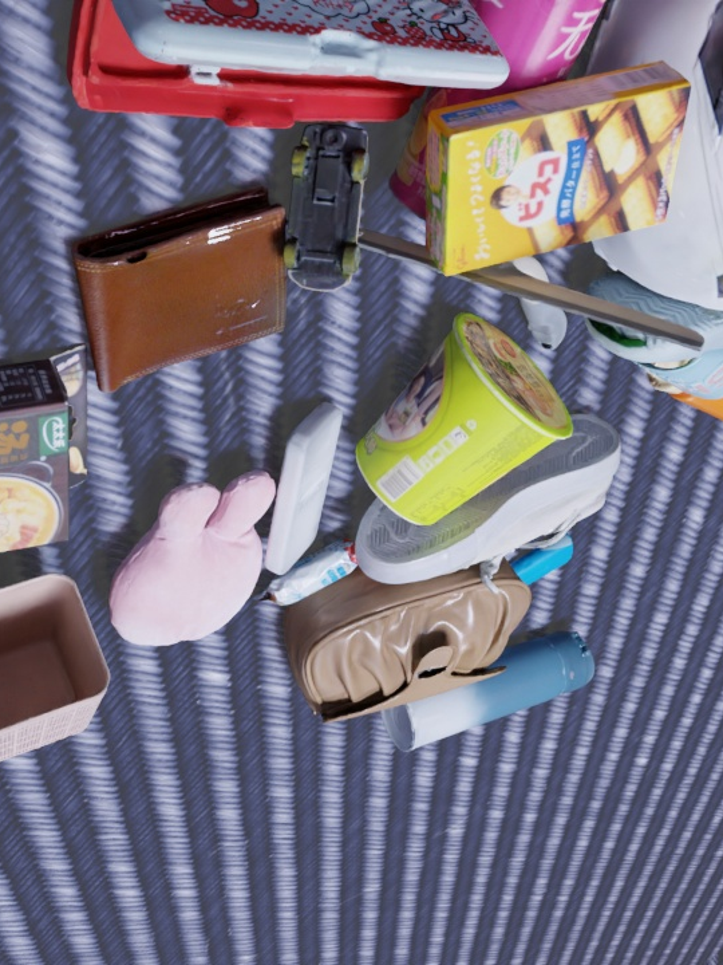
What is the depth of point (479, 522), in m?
0.917
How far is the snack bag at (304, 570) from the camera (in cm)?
95.3
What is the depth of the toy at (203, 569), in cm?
86.2
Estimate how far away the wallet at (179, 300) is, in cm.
71.1
